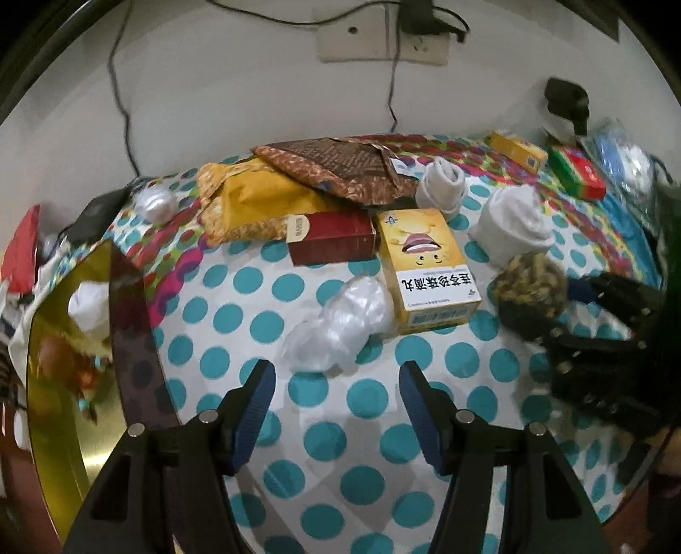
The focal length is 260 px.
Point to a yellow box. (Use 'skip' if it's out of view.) (426, 273)
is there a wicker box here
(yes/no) no
